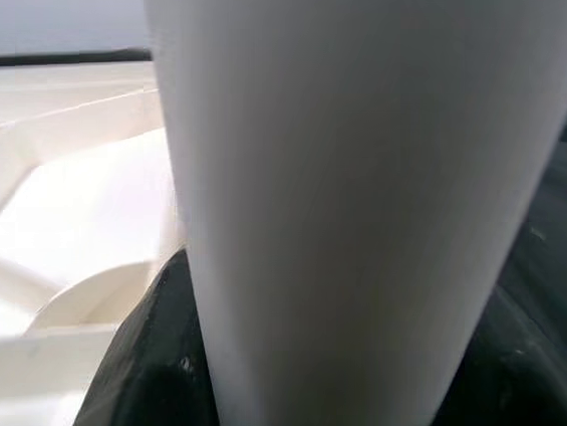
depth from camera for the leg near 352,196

49 millimetres.

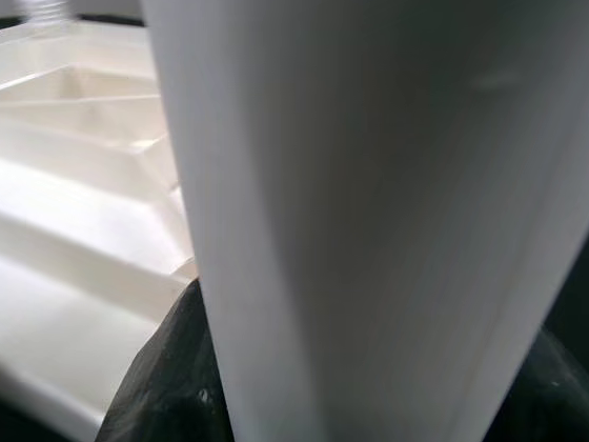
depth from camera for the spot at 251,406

59 millimetres.

